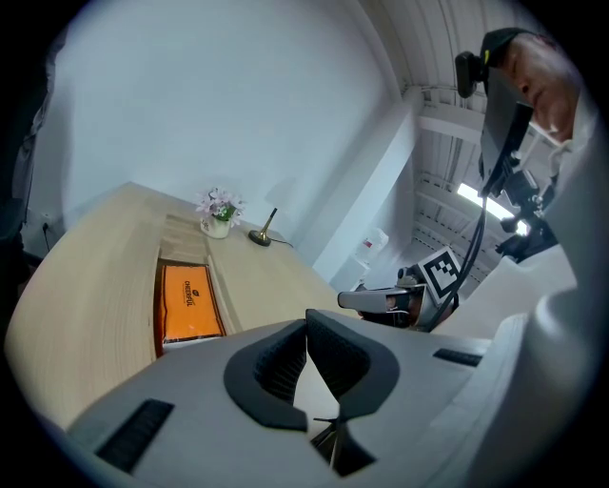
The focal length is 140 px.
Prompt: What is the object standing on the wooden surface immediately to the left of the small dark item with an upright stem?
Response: A pot of flowers.

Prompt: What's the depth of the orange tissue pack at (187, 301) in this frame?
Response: About 17.1 cm

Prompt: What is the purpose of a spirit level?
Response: A spirit level is used to check whether a surface is perfectly horizontal or vertical.

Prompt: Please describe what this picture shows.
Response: The picture shows a fisheye view past a gripper towards a wooden surface with a packet in a recess and a few items on top, with a person's face visible at the upper right.

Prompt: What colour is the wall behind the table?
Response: The wall is white.

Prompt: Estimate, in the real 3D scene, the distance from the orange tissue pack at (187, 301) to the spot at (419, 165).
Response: About 361.8 cm

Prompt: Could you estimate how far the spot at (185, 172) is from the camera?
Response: About 55.4 cm

